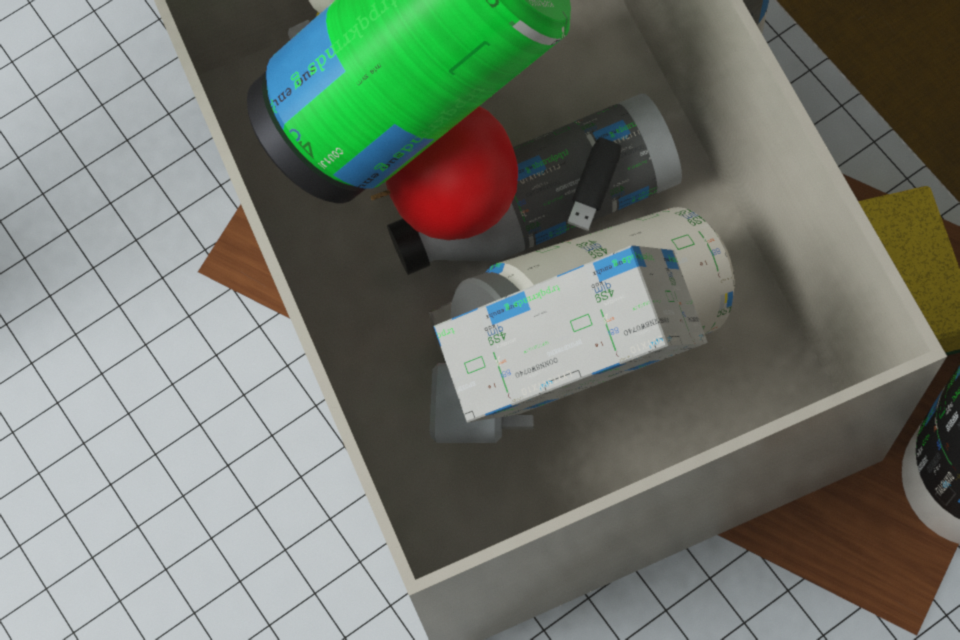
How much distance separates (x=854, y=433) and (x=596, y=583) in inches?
6.25

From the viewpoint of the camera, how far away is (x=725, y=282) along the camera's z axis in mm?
884

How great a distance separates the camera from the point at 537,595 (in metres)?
0.859

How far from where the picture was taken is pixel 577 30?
3.356ft

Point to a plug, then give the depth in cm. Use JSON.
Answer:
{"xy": [594, 182], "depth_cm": 92.2}

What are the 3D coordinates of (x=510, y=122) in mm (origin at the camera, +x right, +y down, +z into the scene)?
(18, -115, 1004)

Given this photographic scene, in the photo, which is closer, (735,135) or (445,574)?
(445,574)

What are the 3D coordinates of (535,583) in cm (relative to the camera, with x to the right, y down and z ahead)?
(2.7, 12.7, 83.1)

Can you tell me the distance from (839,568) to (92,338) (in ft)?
1.410

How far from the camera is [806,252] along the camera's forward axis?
88.5cm

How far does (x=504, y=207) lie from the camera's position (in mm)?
885

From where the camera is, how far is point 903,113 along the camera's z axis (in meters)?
1.699

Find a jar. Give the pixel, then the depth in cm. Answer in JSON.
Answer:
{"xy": [389, 83], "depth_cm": 78.9}

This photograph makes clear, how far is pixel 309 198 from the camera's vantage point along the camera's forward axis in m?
0.994

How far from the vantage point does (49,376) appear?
3.175 feet

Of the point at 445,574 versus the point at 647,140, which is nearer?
the point at 445,574

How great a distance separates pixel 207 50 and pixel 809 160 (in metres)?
0.374

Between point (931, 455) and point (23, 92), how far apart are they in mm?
564

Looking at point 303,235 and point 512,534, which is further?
point 303,235
